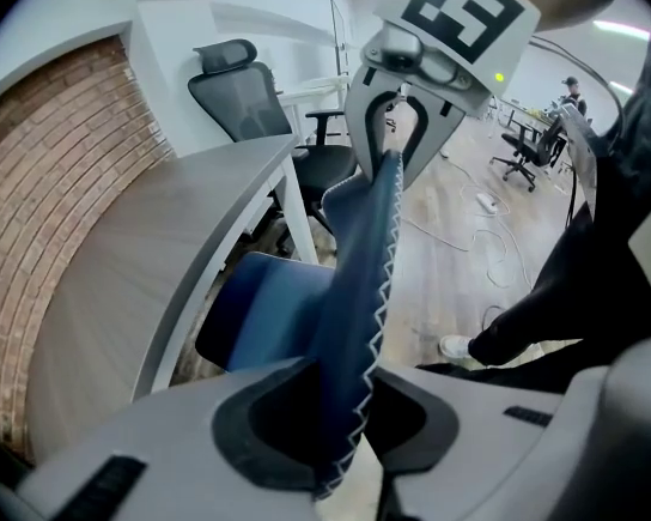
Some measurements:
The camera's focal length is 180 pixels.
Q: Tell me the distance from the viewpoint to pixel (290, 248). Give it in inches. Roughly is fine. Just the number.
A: 44
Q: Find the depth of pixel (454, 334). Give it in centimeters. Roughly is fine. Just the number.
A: 72
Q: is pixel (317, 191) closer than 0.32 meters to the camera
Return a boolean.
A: false
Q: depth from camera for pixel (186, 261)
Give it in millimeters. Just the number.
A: 192
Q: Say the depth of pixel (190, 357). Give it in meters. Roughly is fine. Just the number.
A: 0.80
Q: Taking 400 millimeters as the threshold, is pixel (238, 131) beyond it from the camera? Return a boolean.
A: true
